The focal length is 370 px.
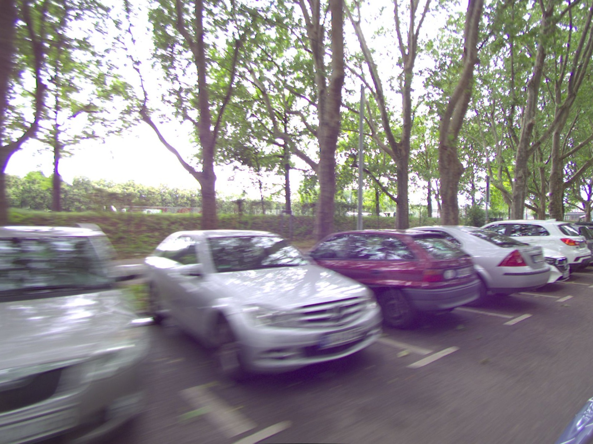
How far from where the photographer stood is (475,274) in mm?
5647

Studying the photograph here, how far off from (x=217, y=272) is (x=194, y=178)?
10032 mm

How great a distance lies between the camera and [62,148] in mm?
24748

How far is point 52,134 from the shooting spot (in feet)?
67.6

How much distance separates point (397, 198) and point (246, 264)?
65.2 ft

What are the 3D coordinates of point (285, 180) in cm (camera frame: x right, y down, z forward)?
(-101, -356, 3296)

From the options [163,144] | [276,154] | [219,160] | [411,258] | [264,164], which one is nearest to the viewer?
[411,258]

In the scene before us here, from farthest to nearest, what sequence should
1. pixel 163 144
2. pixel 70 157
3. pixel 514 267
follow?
1. pixel 70 157
2. pixel 163 144
3. pixel 514 267

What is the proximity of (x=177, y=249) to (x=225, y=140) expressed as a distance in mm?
20852

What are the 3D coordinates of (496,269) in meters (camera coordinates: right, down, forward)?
(3.49, 0.80, 6.34)

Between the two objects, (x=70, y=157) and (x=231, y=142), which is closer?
(x=70, y=157)

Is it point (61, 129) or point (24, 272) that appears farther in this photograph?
point (61, 129)

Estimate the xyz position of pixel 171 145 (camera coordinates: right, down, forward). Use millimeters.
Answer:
(-5444, -3208, 16100)

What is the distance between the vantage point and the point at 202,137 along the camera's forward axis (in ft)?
49.7

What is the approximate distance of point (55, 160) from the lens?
21.5 m

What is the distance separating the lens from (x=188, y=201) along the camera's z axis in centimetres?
1614

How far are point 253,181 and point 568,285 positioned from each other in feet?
70.6

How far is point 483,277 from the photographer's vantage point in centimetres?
654

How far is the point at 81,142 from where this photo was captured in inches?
839

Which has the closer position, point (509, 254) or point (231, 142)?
point (509, 254)

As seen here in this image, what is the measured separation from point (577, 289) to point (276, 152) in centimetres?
2692

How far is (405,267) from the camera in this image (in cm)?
519

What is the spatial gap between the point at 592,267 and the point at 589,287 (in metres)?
4.95
